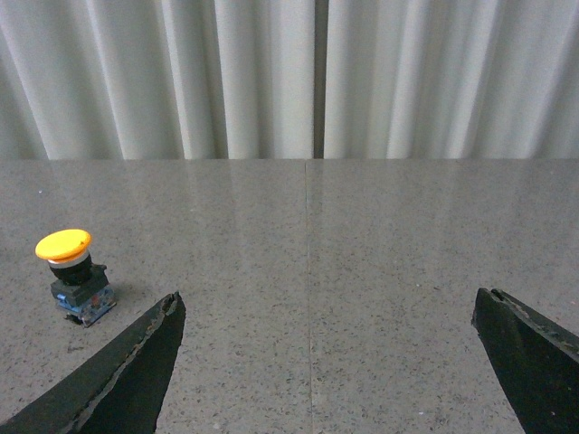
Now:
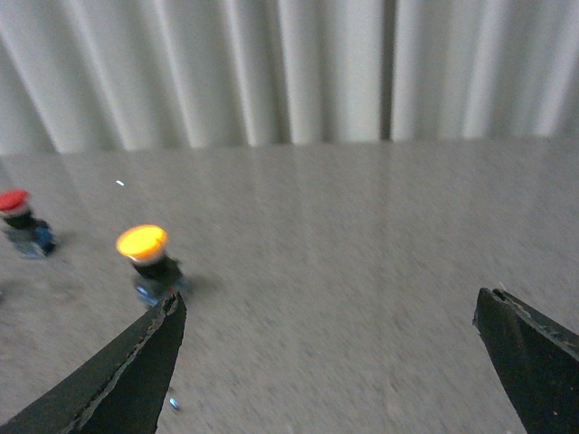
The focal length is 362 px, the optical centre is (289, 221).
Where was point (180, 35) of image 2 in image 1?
[114, 45]
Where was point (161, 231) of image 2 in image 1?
[87, 234]
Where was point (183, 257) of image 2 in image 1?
[109, 265]
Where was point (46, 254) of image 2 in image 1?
out of view
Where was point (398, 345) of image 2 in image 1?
[325, 342]
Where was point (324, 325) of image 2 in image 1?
[254, 326]
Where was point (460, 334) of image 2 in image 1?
[381, 330]
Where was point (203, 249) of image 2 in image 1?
[131, 257]
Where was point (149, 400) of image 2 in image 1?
on the gripper
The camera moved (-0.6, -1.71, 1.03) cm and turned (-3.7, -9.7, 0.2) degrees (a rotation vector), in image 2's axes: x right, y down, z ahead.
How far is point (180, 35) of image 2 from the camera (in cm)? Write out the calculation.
In image 1: (114, 45)
Lens distortion: small
Corrected for the turn = (114, 45) rotated by (3.7, 9.7, -0.2) degrees = (180, 28)
Parallax in y = 28 - 35 = -7 px, too small to triangulate
Depth by eye ≈ 58.1 cm
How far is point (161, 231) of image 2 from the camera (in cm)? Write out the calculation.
In image 1: (87, 234)
Lens distortion: small
Corrected for the turn = (87, 234) rotated by (3.7, 9.7, -0.2) degrees = (161, 211)
Parallax in y = 211 - 231 = -20 px
Pixels from centre = 211 - 221 = -10 px
Depth = (focal length * move down - pixels from centre * move ahead) / parallax = (362 * (-1.71) - (-10) * 1.03) / (-20) = (-619.02 - (-10.3)) / (-20) = -608.72 / (-20) = 30.4 cm
